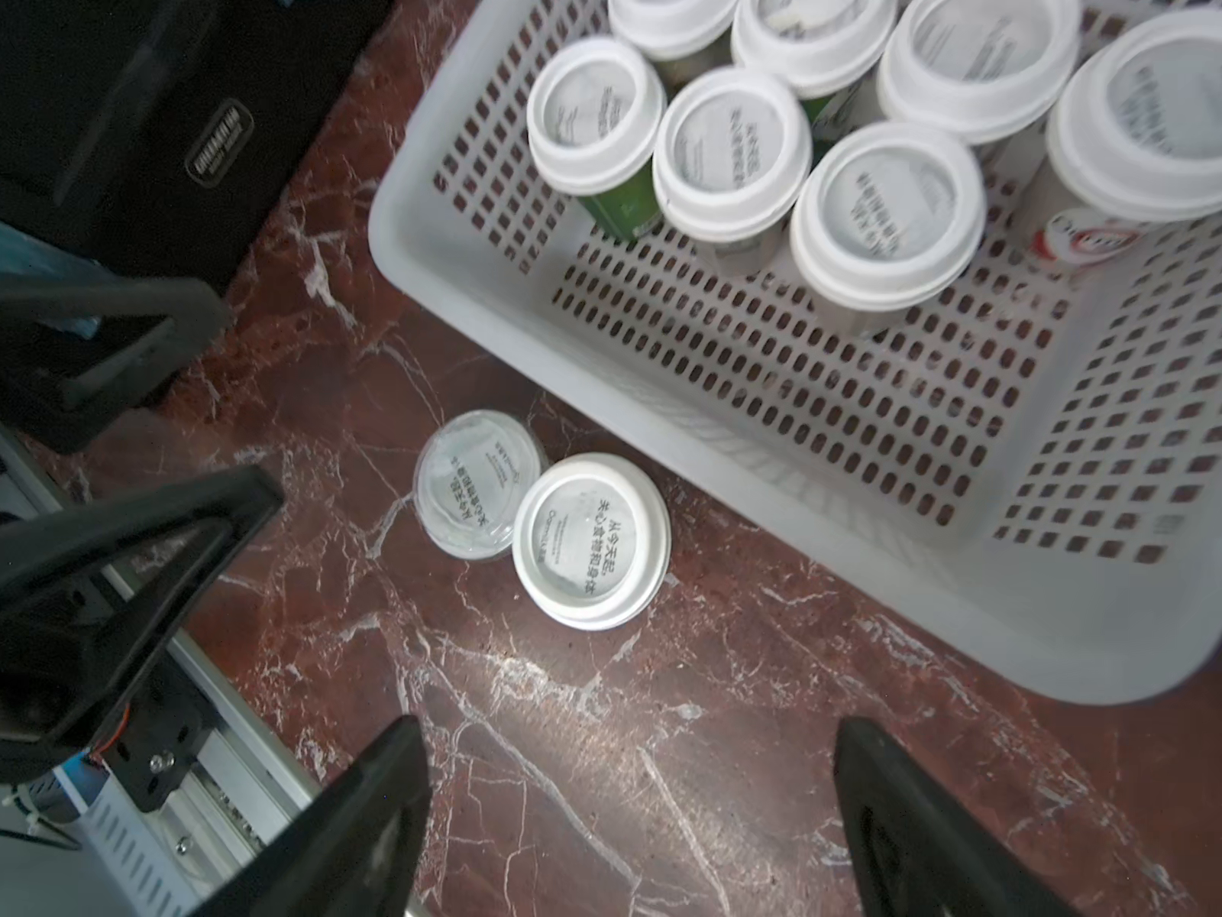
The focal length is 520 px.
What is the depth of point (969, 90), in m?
0.202
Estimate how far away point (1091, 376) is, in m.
0.229
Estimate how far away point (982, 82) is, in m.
0.202
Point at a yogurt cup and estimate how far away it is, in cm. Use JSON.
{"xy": [892, 205], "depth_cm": 21.3}
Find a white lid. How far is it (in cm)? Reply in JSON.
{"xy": [591, 545], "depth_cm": 23.1}
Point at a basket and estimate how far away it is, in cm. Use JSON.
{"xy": [1055, 466], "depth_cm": 22.2}
